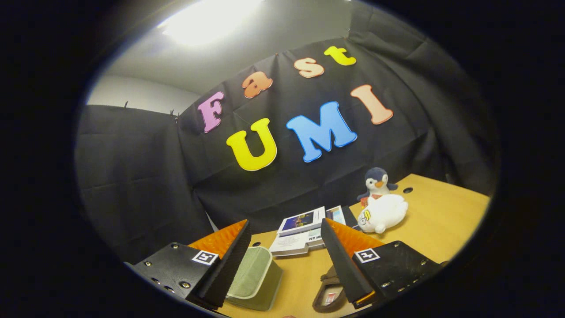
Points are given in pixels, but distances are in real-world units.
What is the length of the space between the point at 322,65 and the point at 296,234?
1.146 metres

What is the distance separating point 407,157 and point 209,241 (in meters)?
0.966

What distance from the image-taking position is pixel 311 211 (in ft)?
2.232

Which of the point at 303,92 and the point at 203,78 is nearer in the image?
the point at 303,92

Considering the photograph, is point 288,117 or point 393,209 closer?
point 393,209

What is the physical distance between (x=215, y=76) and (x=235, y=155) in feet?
7.942

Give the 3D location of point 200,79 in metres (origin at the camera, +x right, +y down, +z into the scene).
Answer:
(-1.679, -1.894, 1.964)

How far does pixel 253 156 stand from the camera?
0.918m

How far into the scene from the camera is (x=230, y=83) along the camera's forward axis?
93.1 cm

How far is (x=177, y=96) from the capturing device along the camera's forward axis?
179.9 cm

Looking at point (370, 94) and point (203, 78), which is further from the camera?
point (203, 78)

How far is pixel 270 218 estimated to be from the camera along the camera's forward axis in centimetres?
92.3

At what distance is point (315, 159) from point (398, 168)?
1.695ft

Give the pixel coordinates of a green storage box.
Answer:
(256, 278)

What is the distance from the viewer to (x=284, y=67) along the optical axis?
805 mm

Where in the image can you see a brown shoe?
(329, 293)

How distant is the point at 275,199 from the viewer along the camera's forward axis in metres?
0.910

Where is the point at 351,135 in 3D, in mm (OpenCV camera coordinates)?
(372, -189, 756)

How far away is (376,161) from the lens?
71.9 cm
